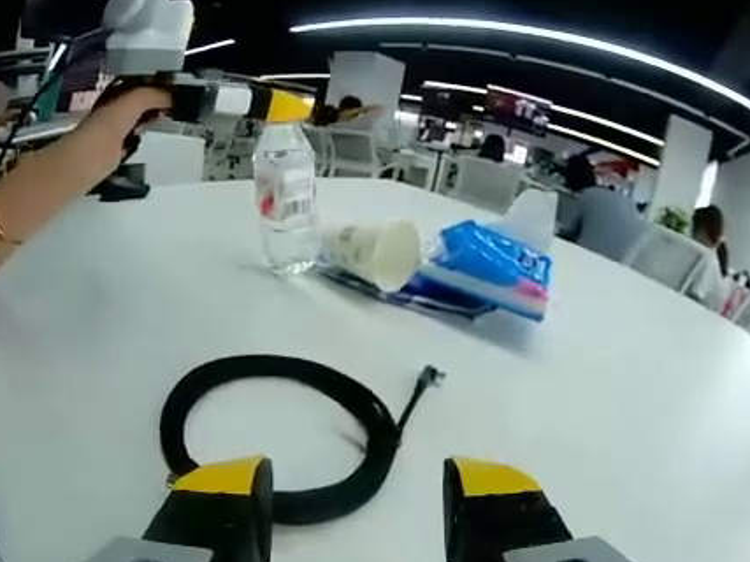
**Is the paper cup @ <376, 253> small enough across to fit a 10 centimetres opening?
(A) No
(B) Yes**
(B) Yes

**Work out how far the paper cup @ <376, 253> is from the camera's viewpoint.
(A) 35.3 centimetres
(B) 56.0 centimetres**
(A) 35.3 centimetres

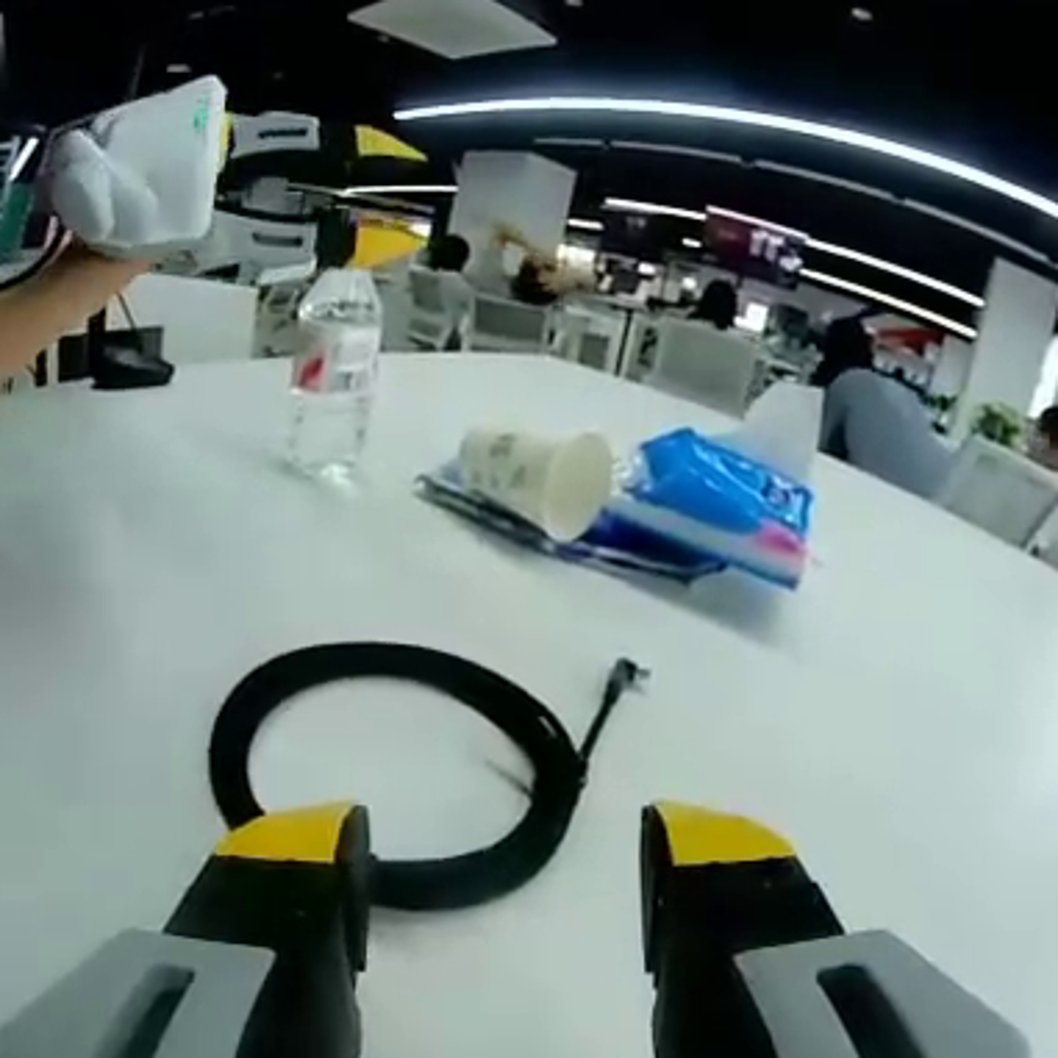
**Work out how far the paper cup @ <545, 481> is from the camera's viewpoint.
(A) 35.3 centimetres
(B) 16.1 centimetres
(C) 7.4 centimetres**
(A) 35.3 centimetres

